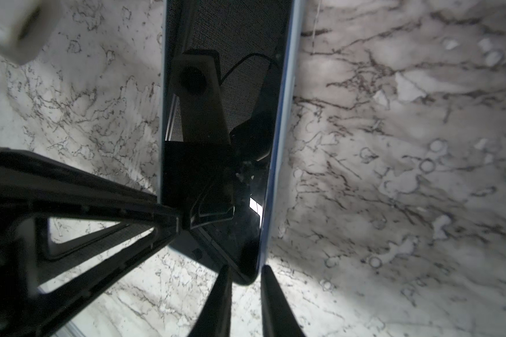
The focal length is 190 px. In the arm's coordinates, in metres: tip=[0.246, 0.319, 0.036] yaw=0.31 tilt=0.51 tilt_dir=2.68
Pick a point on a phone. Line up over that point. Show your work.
Phone: at (230, 45)
Spot straight below the gripper: (256, 256)
Offset right in the image ≈ -0.012 m
Offset up in the image ≈ 0.108 m
Image right, in the arm's axes = (cos(yaw), sin(yaw)) = (cos(0.31), sin(0.31)) = (0.952, 0.305)
Image up, in the arm's axes = (-sin(yaw), cos(yaw)) = (-0.305, 0.952)
Move = offset right × image right + offset up × image up = -0.012 × (0.952, 0.305) + 0.108 × (-0.305, 0.952) = (-0.044, 0.099) m
New position = tip + move = (0.246, 0.319) + (-0.044, 0.099) = (0.202, 0.418) m
Distance to move = √((-0.044)² + 0.099²) = 0.108 m
Lined up to begin with (within 0.02 m)? 0.108 ≥ 0.02, so no
